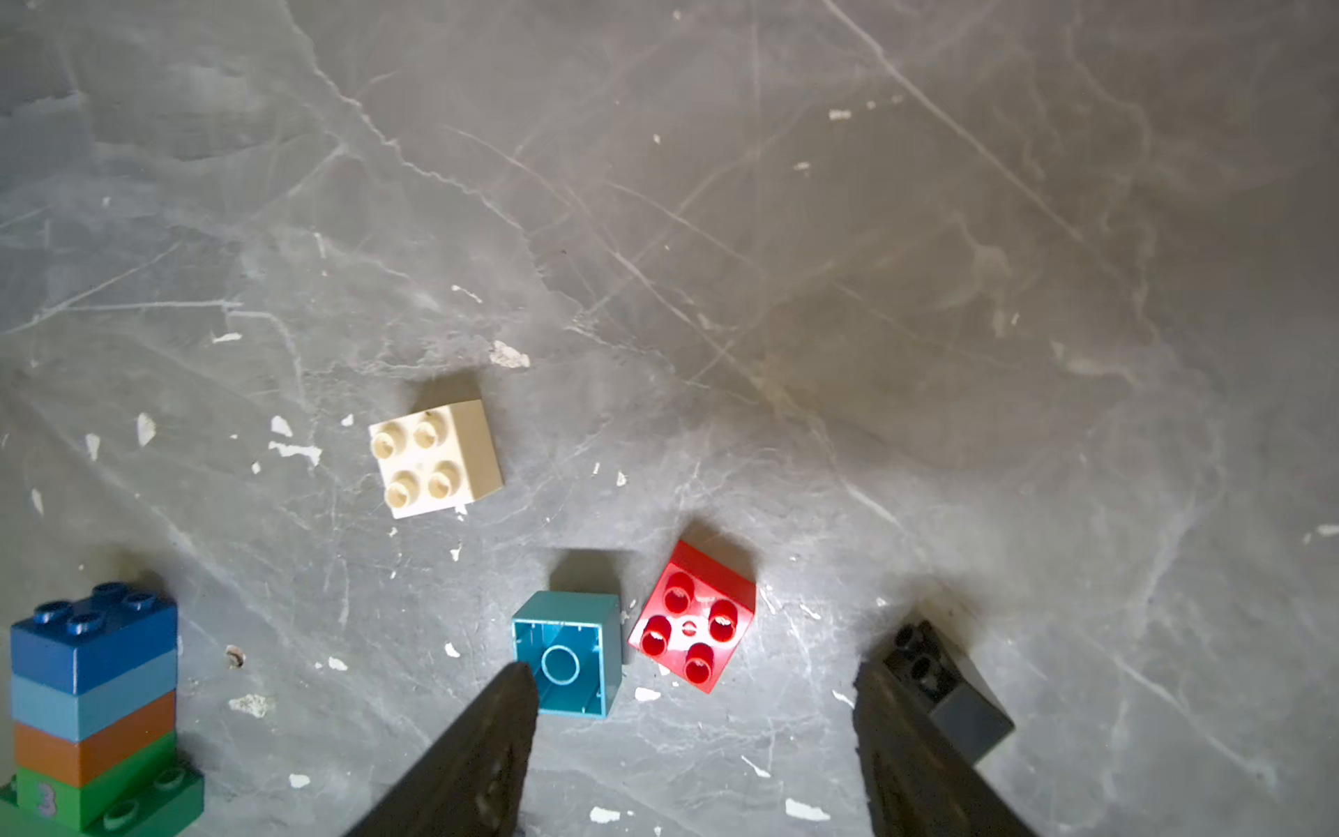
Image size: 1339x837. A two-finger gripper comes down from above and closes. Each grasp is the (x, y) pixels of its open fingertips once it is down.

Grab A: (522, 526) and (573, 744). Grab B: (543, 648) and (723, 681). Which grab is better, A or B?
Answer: A

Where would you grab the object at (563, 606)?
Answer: [[582, 529], [593, 740]]

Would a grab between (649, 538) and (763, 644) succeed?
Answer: Yes

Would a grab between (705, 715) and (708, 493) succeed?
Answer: Yes

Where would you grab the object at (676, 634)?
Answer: [[646, 510], [742, 700]]

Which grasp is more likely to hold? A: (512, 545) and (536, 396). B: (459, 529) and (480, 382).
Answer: B

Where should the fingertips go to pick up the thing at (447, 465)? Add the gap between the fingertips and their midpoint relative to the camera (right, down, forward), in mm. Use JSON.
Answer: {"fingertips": [[421, 347], [487, 558]], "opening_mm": 77, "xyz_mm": [-85, 12, 175]}

